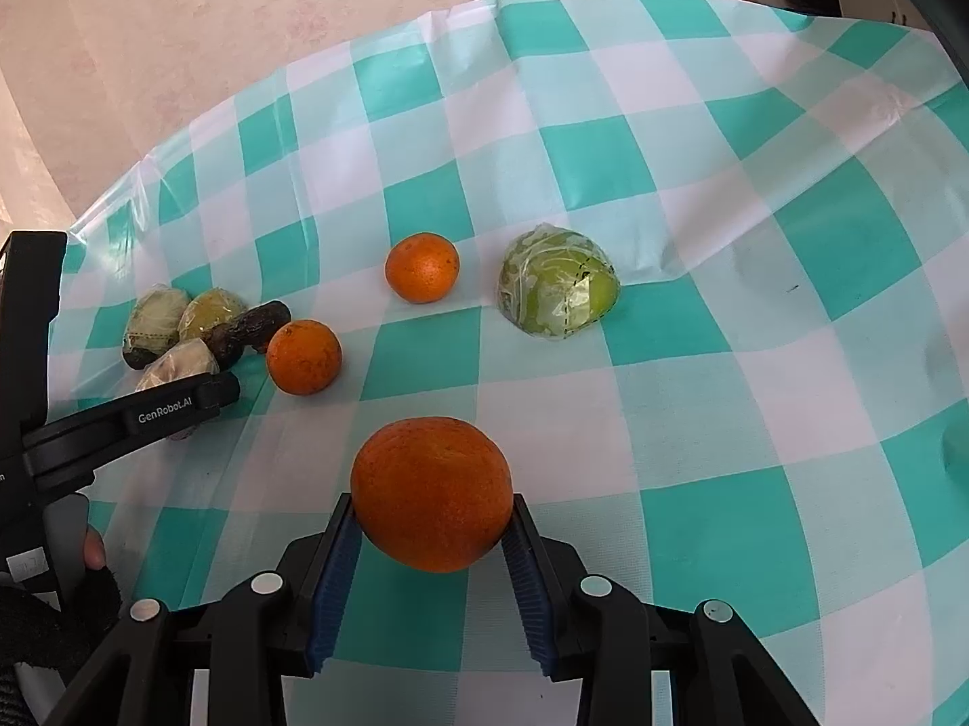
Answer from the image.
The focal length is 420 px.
Of the dark wrinkled fruit at (252, 328) and the orange at (433, 496), how many sit further left in the photo than the orange at (433, 496): none or one?
one

Relative to the dark wrinkled fruit at (252, 328), does the orange at (433, 496) belong to the background or the foreground of the shot?
the foreground

Imagine a barrier running down the right edge of the frame. Which would be nearer to it sideways, the orange at (433, 496) or the dark wrinkled fruit at (252, 328)?
the orange

If y coordinates were measured upward from the bottom edge of the photo, which of the dark wrinkled fruit at (252, 328) or the orange at (433, 496) would have the larger y?
the dark wrinkled fruit

